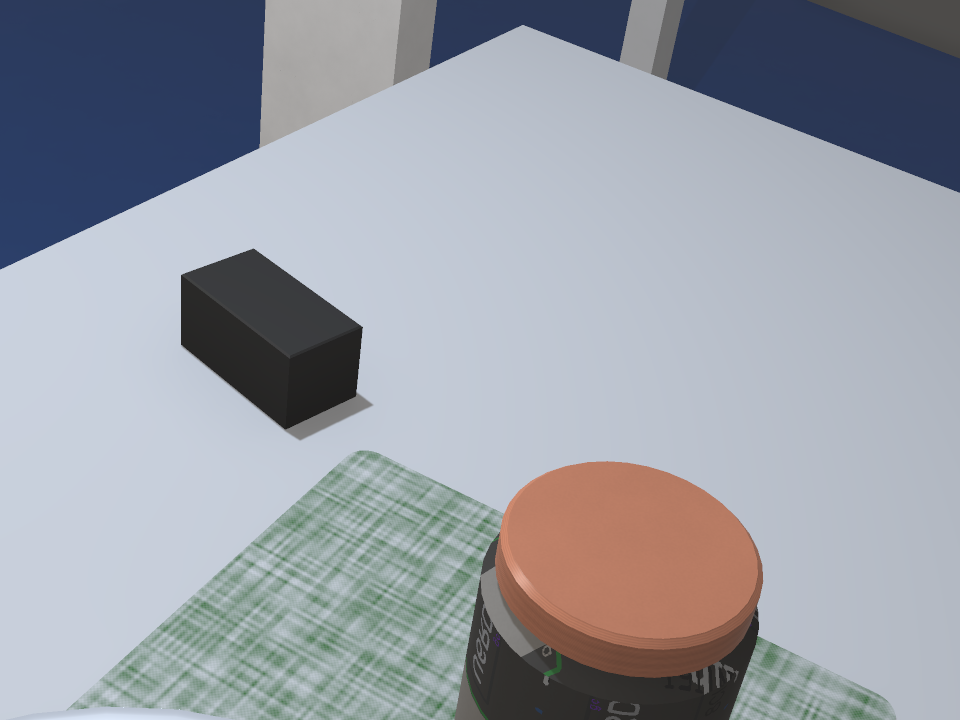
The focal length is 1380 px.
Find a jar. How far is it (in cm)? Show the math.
Position in the image: (612, 602)
Opposite edges: (478, 590), (760, 590)
Apparent span = 760 - 478 = 282 px
True span ≈ 7.9 cm
Depth = focal length * true span / apparent span = 1380 * 7.9 / 282 = 38.7 cm
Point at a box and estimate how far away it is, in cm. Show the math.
Position in the image: (270, 337)
Opposite edges: (192, 271), (349, 399)
Apparent span = sqrt((349 - 192)^2 + (399 - 271)^2) = 203 px
True span ≈ 8.9 cm
Depth = focal length * true span / apparent span = 1380 * 8.9 / 203 = 60.5 cm
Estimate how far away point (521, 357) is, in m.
0.652
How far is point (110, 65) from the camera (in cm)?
231.8
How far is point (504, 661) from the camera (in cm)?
38.5
